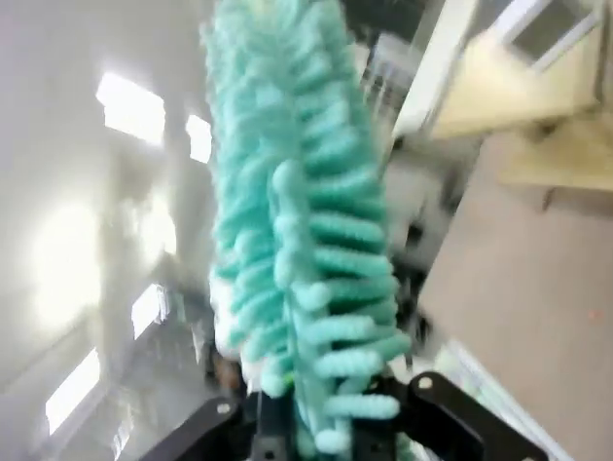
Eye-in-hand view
What distance separates the fluffy teal duster at pixel (299,222) from the camera? About 106 millimeters.
What distance separates the spot at (415,397) from the camera? About 94 millimeters.
What distance separates the spot at (198,69) from the camera? About 2902 millimeters.
What distance separates the spot at (236,240) from the camera? About 117 millimeters.
What distance separates the spot at (190,28) from the camera? About 2399 millimeters.
What distance separates the spot at (244,102) from the camera? About 117 millimeters.
I'm trying to figure out if the spot at (158,316) or the spot at (536,142) is closer to the camera. Which? The spot at (536,142).
The fluffy teal duster at pixel (299,222) to the spot at (236,240), how far? About 25 millimeters.
